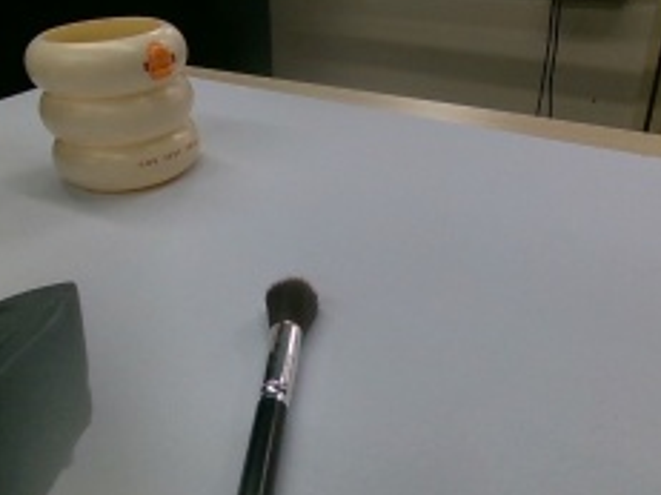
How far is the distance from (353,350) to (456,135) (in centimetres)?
26.5

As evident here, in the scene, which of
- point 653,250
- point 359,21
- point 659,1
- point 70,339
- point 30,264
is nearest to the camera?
point 70,339

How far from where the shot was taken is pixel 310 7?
69.00 inches

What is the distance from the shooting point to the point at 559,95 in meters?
1.50

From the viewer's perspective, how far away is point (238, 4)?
1448 mm

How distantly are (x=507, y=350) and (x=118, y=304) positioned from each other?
0.19m

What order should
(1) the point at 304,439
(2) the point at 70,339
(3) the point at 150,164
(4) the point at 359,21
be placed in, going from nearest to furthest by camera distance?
(2) the point at 70,339 < (1) the point at 304,439 < (3) the point at 150,164 < (4) the point at 359,21

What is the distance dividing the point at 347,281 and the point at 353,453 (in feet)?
0.36

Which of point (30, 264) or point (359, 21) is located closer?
point (30, 264)

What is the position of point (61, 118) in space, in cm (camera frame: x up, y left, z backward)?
(8.3, 17.3, -40.0)

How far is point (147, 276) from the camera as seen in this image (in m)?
0.33

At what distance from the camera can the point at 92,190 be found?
16.66 inches

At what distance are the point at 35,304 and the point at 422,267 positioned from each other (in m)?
0.26

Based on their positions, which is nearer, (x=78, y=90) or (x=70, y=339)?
(x=70, y=339)

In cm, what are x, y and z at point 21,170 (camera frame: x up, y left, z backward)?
(5.8, 23.4, -46.9)

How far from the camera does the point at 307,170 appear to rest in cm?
44.1

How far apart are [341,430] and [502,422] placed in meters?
0.06

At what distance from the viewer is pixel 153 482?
216 mm

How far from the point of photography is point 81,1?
1107 mm

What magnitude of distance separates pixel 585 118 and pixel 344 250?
1.34m

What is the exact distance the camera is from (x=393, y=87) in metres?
1.72

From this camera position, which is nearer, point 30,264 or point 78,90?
point 30,264

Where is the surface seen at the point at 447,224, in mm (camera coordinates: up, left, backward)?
(13, -68, -363)
